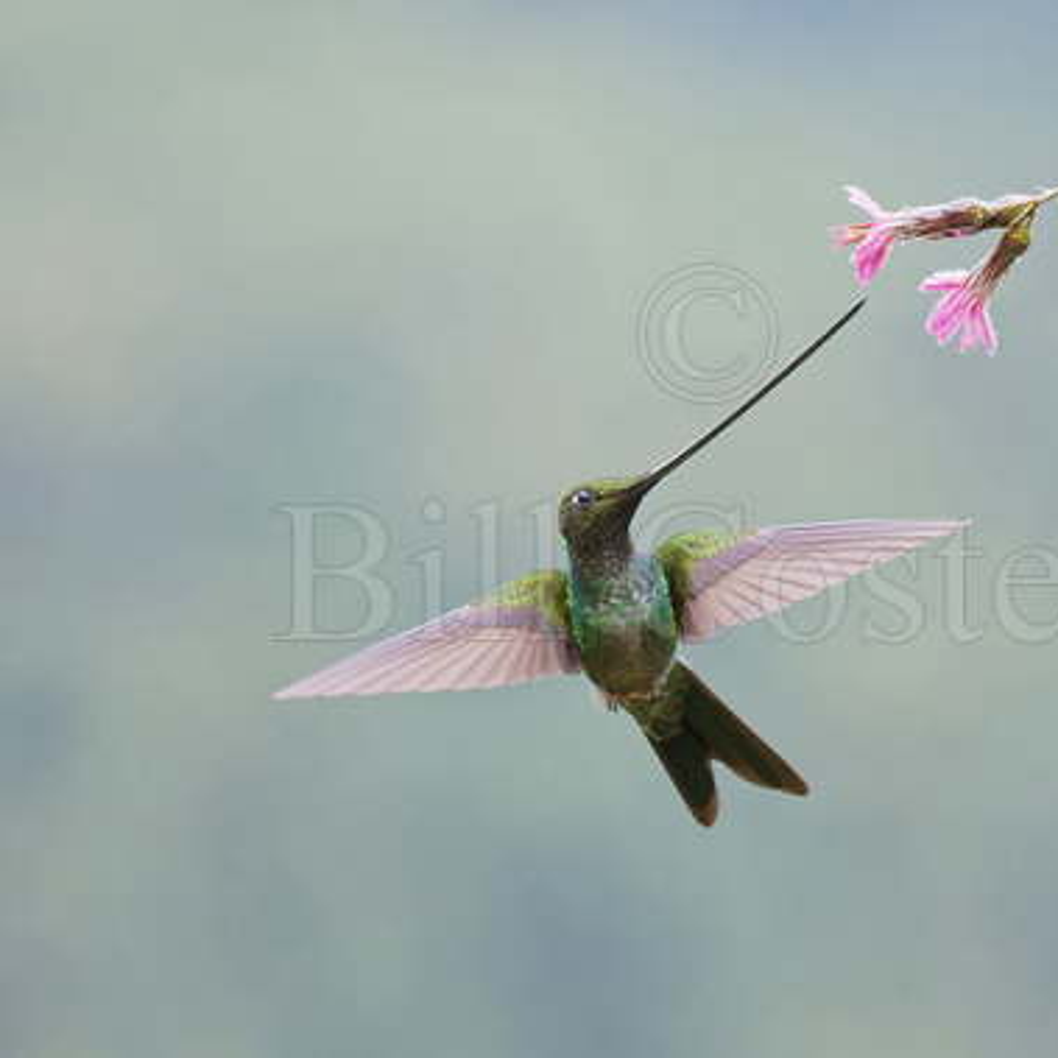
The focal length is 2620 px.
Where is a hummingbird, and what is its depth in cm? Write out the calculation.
Position in the image: (637, 618)
Endpoints: (274, 696), (961, 523)
Apparent size = sqrt((961 - 274)^2 + (696 - 523)^2) = 708 px
Actual size: about 20.1 cm
Depth = focal length * actual size / apparent size = 2620 * 20.1 / 708 = 74.4 cm
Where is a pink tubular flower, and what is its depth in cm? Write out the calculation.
Position in the image: (905, 227)
Endpoints: (836, 241), (1000, 210)
Apparent size = sqrt((1000 - 836)^2 + (241 - 210)^2) = 167 px
Actual size: about 4.4 cm
Depth = focal length * actual size / apparent size = 2620 * 4.4 / 167 = 69.0 cm
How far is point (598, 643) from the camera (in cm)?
73.5
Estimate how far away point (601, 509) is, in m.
0.704
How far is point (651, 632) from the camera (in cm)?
73.6
